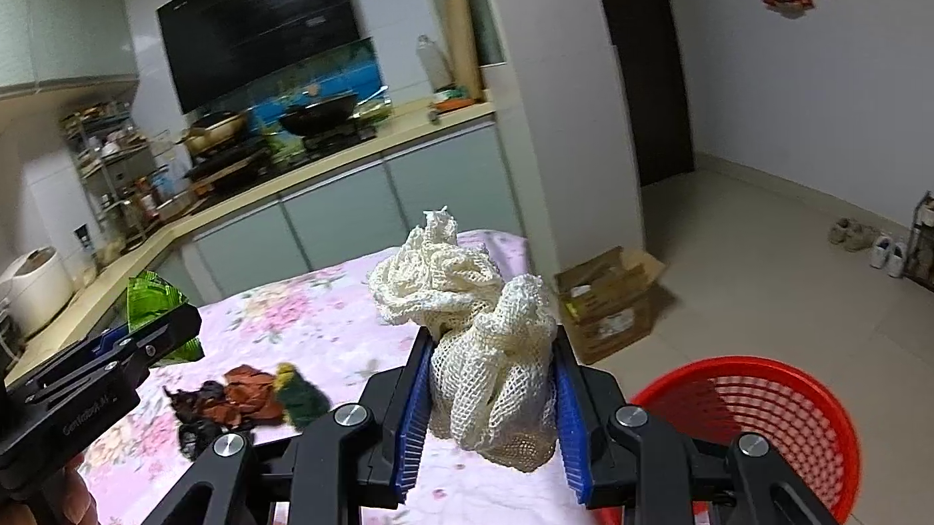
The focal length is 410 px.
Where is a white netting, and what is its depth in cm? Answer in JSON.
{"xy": [493, 396], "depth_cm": 9.8}
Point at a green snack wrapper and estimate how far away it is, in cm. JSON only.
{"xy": [149, 296], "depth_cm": 15.7}
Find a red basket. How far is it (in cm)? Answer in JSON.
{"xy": [712, 399], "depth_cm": 31.2}
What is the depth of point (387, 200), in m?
1.30
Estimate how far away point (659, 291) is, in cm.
142.9
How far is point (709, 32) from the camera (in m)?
1.79
